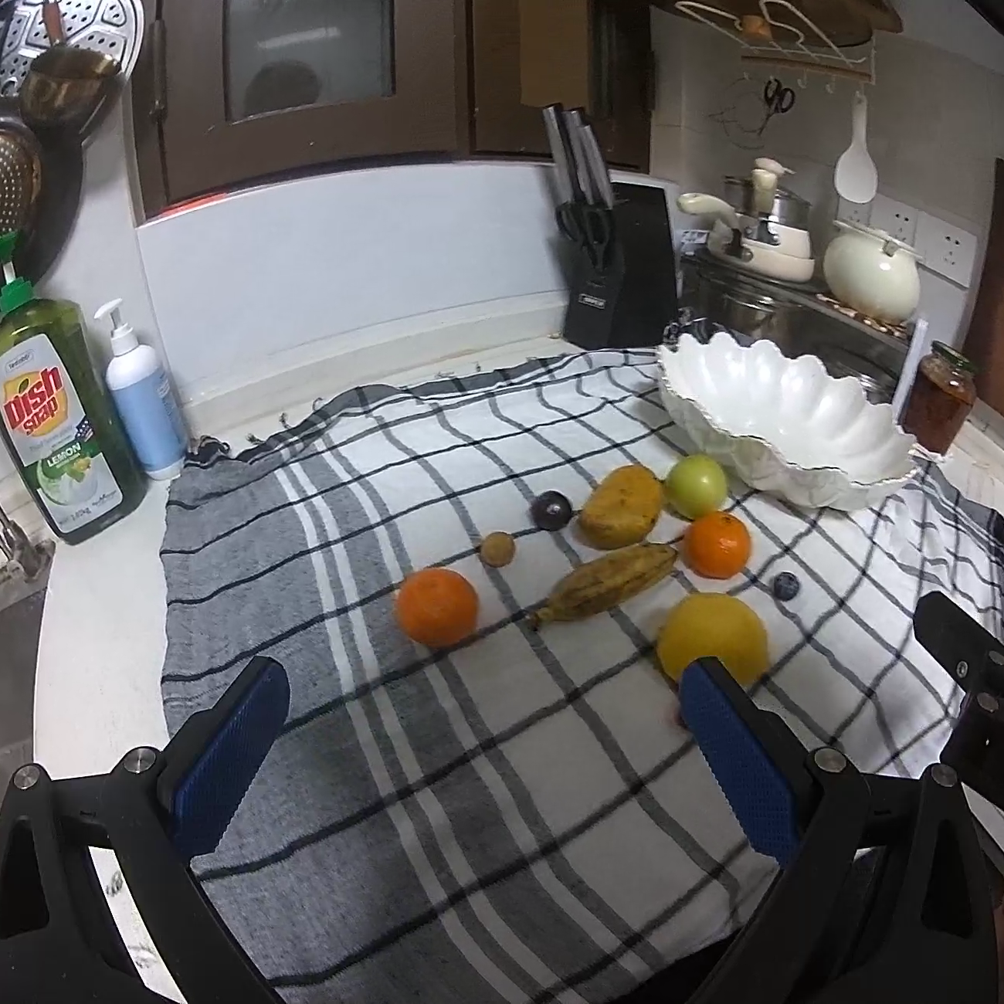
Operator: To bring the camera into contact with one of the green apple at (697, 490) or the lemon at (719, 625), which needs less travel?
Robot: the lemon
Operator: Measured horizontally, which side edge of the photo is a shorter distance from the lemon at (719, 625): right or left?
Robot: right
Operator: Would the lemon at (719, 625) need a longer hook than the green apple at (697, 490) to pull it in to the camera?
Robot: no
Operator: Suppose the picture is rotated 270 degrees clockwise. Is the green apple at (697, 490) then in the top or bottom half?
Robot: top
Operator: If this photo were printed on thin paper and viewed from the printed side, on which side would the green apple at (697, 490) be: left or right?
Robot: right
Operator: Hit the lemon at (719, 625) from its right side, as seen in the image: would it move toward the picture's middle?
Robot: yes
